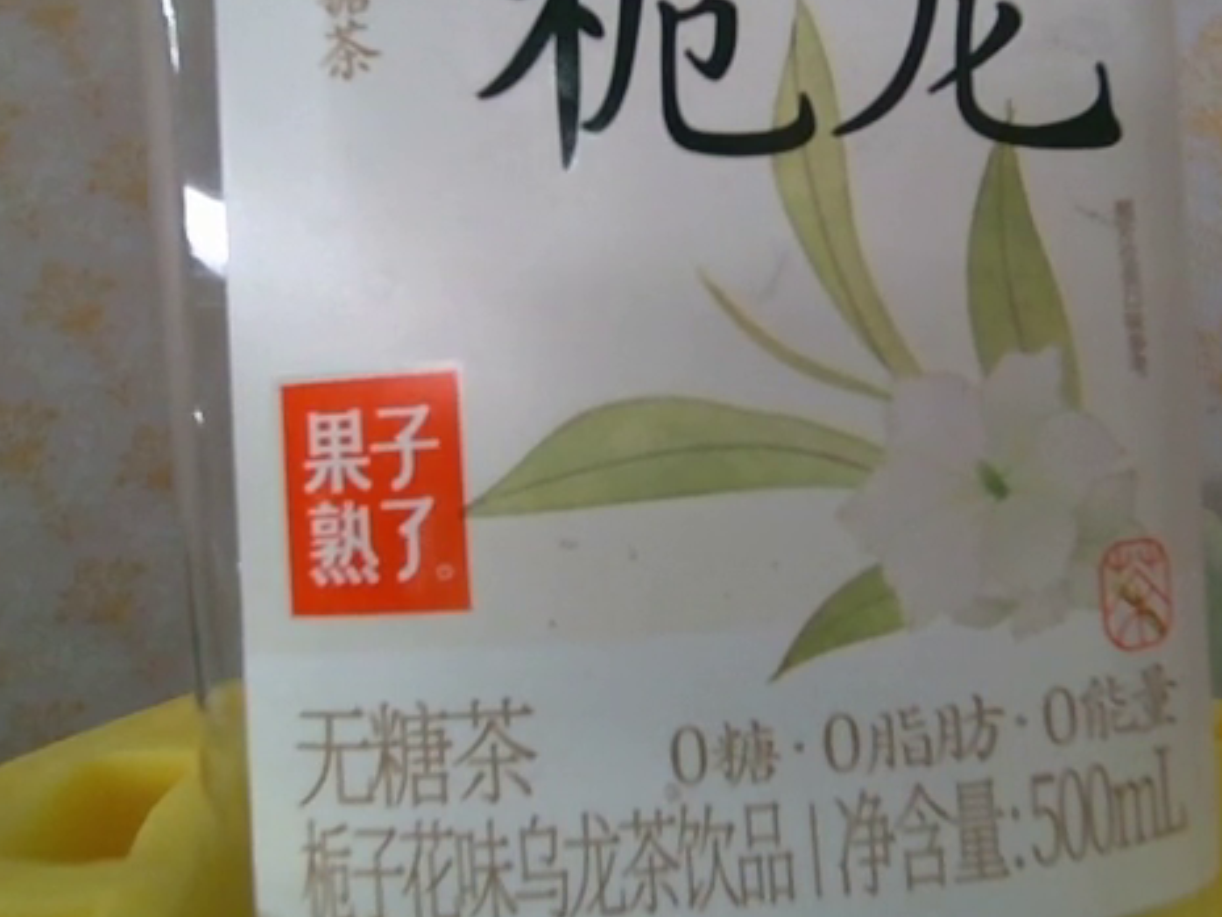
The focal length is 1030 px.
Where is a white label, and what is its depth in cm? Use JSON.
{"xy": [721, 558], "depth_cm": 5.8}
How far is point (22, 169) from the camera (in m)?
0.647
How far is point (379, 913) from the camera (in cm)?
5.6
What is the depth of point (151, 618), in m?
0.718
